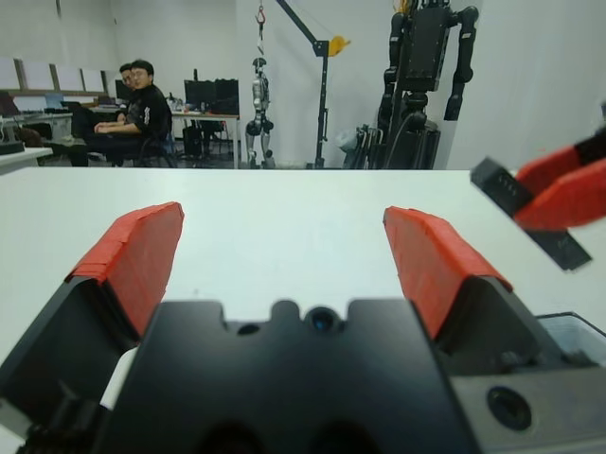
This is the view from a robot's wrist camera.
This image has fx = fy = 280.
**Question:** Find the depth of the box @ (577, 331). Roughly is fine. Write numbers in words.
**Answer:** one hundred eighty-four millimetres

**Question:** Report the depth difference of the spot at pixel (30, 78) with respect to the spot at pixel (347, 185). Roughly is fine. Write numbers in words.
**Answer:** two thousand four hundred twenty-seven millimetres

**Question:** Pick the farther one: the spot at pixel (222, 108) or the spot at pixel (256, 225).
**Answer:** the spot at pixel (222, 108)

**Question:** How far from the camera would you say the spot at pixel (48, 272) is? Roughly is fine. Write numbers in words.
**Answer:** two hundred seventy-two millimetres

